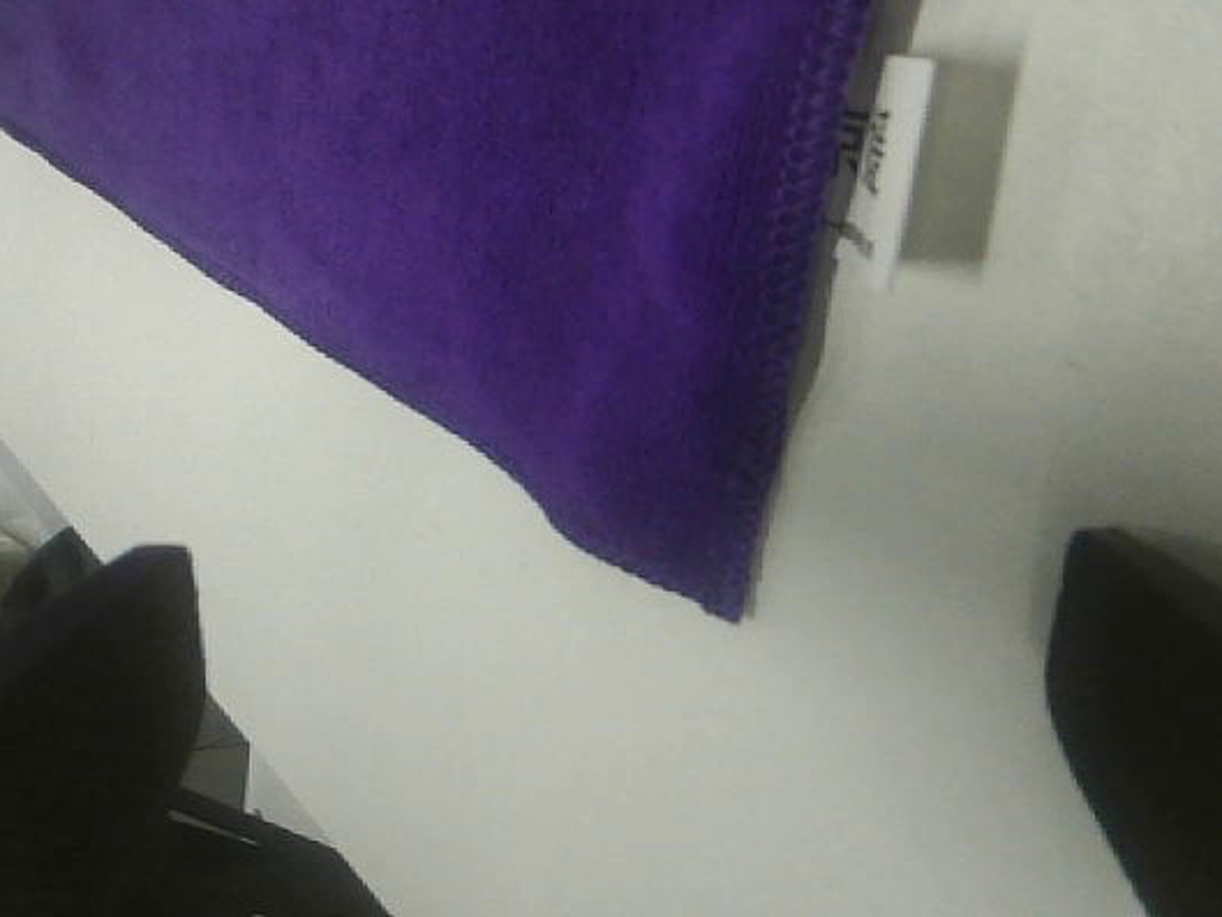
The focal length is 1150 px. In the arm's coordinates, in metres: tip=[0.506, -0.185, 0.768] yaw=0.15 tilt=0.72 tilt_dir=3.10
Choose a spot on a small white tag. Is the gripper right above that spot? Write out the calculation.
Small white tag: at (888, 165)
Where the gripper would land: (813, 515)
Offset right in the image ≈ 0.009 m
Offset up in the image ≈ 0.045 m
Image right, in the arm's axes = (cos(yaw), sin(yaw)) = (cos(0.15), sin(0.15)) = (0.989, 0.149)
Image up, in the arm's axes = (-sin(yaw), cos(yaw)) = (-0.149, 0.989)
Move = offset right × image right + offset up × image up = 0.009 × (0.989, 0.149) + 0.045 × (-0.149, 0.989) = (0.002, 0.046) m
Goal = tip + move = (0.506, -0.185) + (0.002, 0.046) = (0.508, -0.139) m
Distance to move = √(0.002² + 0.046²) = 0.046 m
Lined up (within 0.02 m)? 0.046 ≥ 0.02, so no
